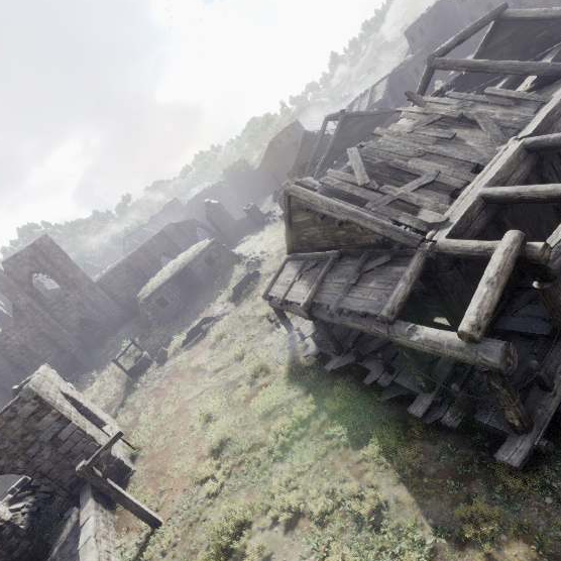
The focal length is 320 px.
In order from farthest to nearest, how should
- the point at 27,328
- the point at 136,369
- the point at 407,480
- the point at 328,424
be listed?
the point at 27,328
the point at 136,369
the point at 328,424
the point at 407,480

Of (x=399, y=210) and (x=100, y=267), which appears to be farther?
(x=100, y=267)

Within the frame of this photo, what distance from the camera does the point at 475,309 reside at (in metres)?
6.46

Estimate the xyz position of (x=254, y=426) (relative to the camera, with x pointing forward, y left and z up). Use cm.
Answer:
(1268, 103, -576)

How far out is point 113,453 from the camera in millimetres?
13873

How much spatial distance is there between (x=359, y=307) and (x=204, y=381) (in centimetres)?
1170

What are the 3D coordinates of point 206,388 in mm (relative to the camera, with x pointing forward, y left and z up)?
(17217, 3992, -5822)

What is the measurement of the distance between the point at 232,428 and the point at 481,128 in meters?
14.4

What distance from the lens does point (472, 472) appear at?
6948 mm

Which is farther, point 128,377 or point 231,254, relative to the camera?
point 231,254

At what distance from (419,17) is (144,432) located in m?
53.7

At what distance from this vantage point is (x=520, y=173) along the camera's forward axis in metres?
9.47

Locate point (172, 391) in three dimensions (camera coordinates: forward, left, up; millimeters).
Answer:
(18918, 6416, -6583)

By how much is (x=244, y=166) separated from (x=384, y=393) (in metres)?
77.6

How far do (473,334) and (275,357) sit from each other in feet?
35.4

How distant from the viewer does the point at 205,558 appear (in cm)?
837

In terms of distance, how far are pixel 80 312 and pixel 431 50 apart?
53.9m

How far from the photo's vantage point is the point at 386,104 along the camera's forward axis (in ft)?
139

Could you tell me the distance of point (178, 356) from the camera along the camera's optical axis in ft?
71.1

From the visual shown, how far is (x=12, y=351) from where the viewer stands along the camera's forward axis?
2825 centimetres

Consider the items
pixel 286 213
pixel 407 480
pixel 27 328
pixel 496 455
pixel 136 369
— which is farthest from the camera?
pixel 27 328

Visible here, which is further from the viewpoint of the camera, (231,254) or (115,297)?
(115,297)

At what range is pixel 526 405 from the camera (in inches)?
282
